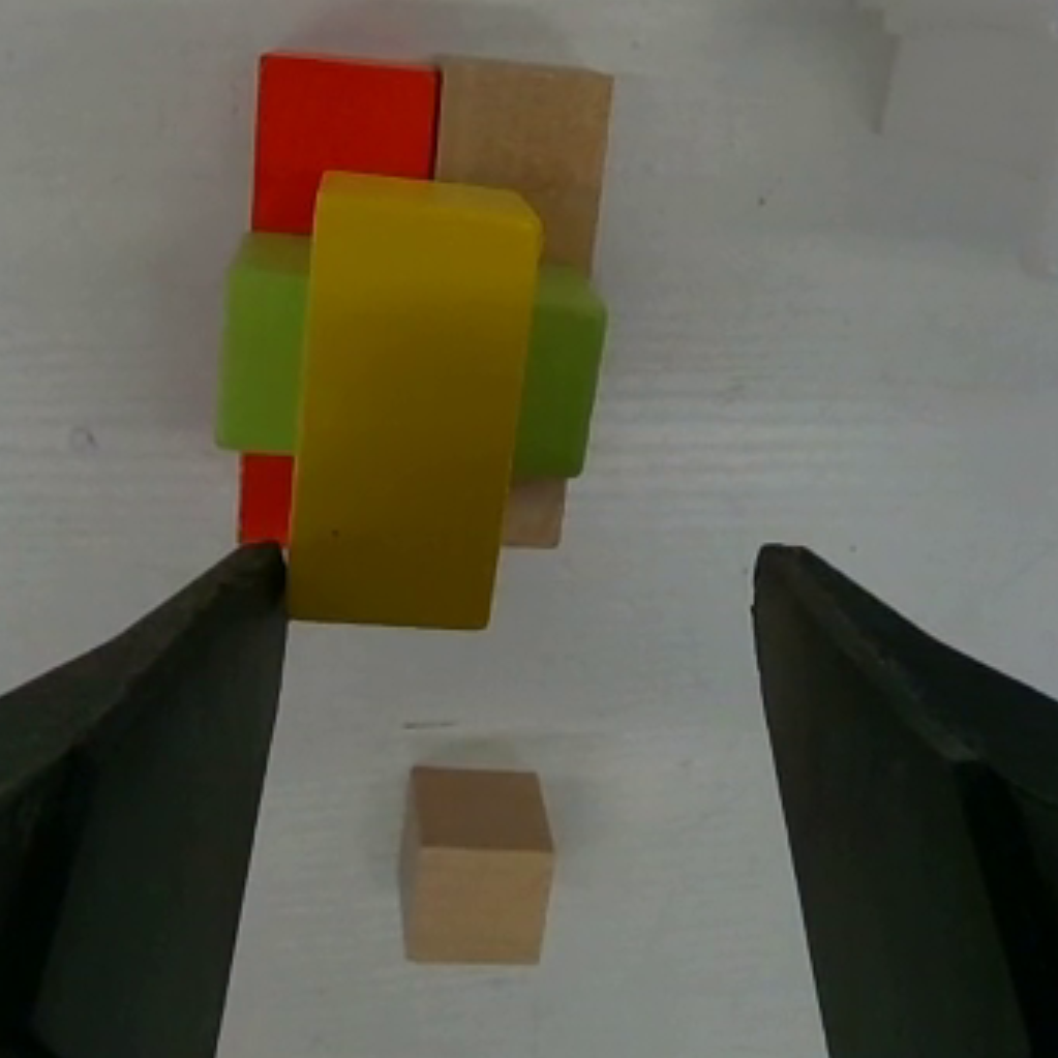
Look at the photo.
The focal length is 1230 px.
(1) Which side border of the image, left or right, has more space between it and the red block at <342, 138>?
Solution: Right
(2) If a horizontal line swept up the image from its bottom edge, which would it touch first, the red block at <342, 138> or the yellow bar?
Solution: The yellow bar
(3) To move the view from the green block at <569, 383> over to the red block at <342, 138>, should the camera pan left or right?
Solution: Left
(4) With y pointing up, when moving the mouse from the red block at <342, 138> to the small cube at <479, 864>, is the vertical offset negative or positive?
Solution: Negative
